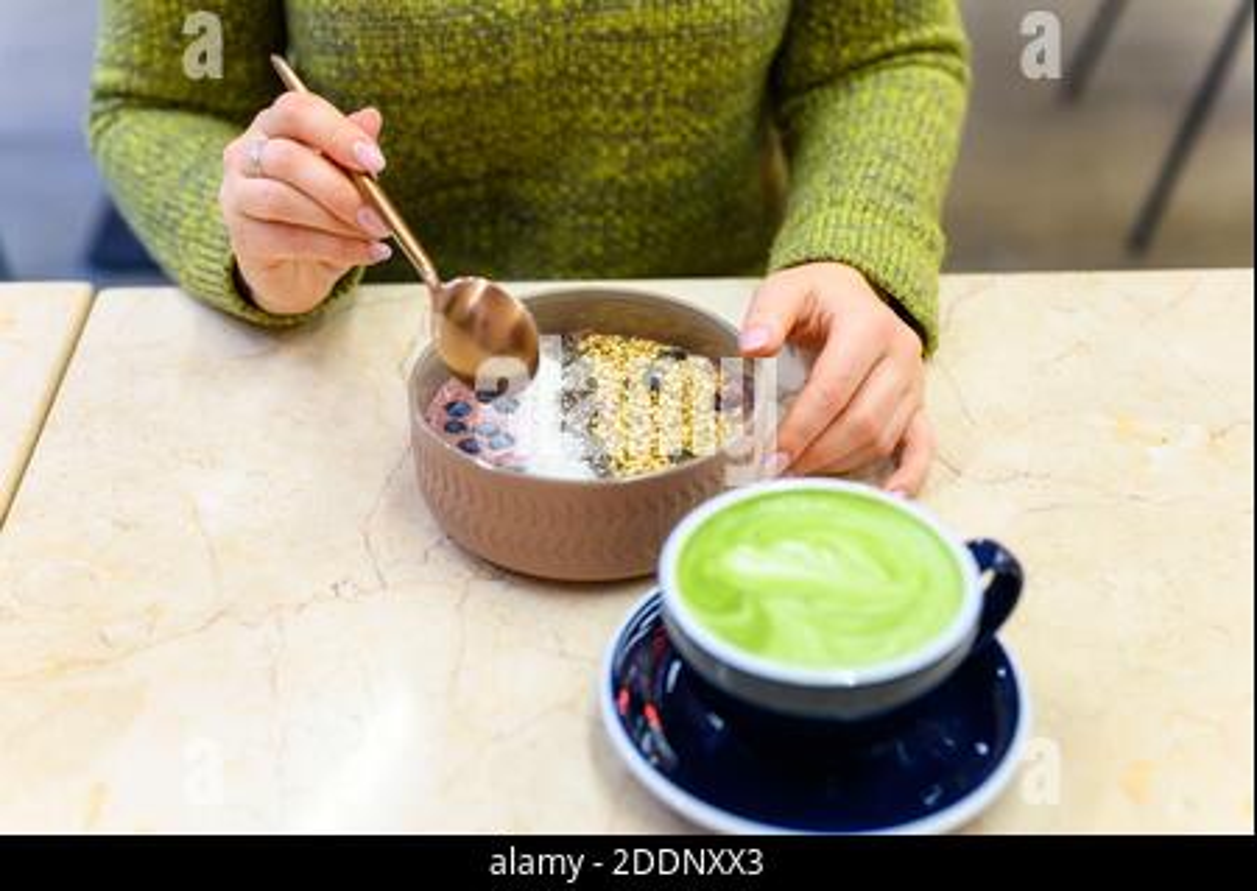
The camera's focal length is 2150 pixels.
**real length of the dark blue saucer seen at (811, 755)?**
15.0 centimeters

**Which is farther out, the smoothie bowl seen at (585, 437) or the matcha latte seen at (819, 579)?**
the smoothie bowl

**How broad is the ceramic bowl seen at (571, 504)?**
13.4 centimeters

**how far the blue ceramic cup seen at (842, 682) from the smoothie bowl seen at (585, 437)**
20.9 centimeters

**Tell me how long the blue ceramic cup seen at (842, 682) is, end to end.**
11.8 centimeters

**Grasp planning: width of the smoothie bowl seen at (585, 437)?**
14.5 centimeters

